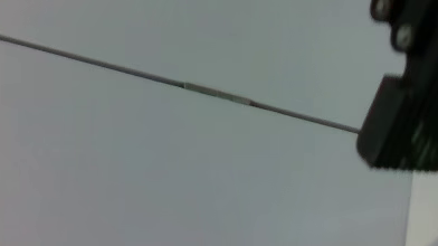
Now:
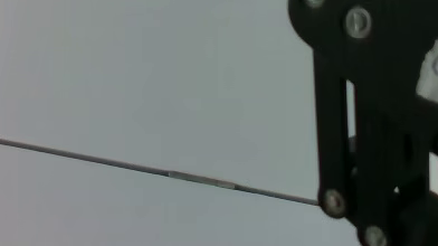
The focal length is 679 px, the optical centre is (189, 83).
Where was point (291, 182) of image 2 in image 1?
[308, 102]
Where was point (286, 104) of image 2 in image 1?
[310, 22]
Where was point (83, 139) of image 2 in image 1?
[97, 44]
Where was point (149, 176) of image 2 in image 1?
[163, 86]
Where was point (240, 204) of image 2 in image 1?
[255, 120]
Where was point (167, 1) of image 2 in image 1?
out of view
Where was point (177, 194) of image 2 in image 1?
[191, 106]
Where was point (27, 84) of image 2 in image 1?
out of view
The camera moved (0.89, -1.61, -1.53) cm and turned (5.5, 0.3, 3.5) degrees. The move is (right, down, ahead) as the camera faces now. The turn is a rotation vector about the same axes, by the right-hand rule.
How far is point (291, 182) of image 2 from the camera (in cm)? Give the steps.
Same point in image 1: (308, 102)
Lens distortion: small
Without the rotation = (308, 102) rotated by (-5.5, -0.3, -3.5) degrees = (308, 160)
Disparity in y = 160 − 182 = -22 px
Pixels from centre = 160 − 83 = 77 px
Depth = (focal length × move down − pixels from centre × move ahead) ÷ disparity = (679 × (-1.61) − 77 × (-1.53)) ÷ (-22) = (-1093.19 − (-117.81)) ÷ (-22) = -975.38 ÷ (-22) = 44.3 cm
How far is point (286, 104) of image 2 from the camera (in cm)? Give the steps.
Same point in image 1: (310, 22)
Lens distortion: small
Without the rotation = (310, 22) rotated by (-5.5, -0.3, -3.5) degrees = (304, 80)
Disparity in y = 80 − 104 = -24 px
Pixels from centre = 80 − 83 = -3 px
Depth = (focal length × move down − pixels from centre × move ahead) ÷ disparity = (679 × (-1.61) − (-3) × (-1.53)) ÷ (-24) = (-1093.19 − 4.59) ÷ (-24) = -1097.78 ÷ (-24) = 45.7 cm
